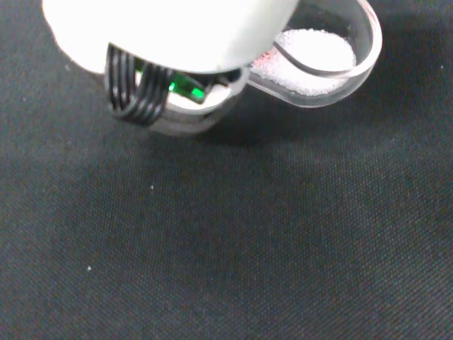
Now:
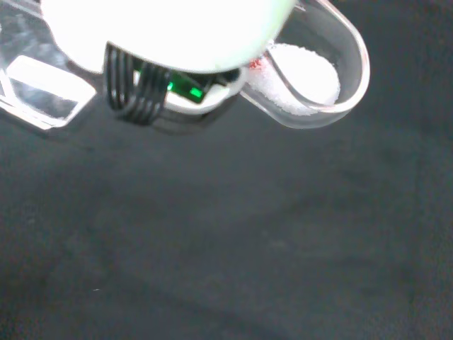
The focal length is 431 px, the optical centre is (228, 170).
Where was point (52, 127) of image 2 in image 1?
out of view
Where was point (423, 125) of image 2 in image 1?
out of view
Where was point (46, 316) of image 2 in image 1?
out of view
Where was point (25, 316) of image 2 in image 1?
out of view
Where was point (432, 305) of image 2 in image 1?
out of view
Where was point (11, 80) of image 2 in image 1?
out of view
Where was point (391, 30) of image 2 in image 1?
out of view
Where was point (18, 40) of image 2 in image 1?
out of view
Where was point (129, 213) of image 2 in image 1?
out of view
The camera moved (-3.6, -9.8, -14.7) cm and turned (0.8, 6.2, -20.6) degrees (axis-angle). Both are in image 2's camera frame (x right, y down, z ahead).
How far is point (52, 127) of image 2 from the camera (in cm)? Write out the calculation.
Match in image 1: out of view, so can't triangulate
Depth: about 30.9 cm
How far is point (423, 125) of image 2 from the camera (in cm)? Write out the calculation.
Match in image 1: out of view, so can't triangulate
Depth: about 38.6 cm
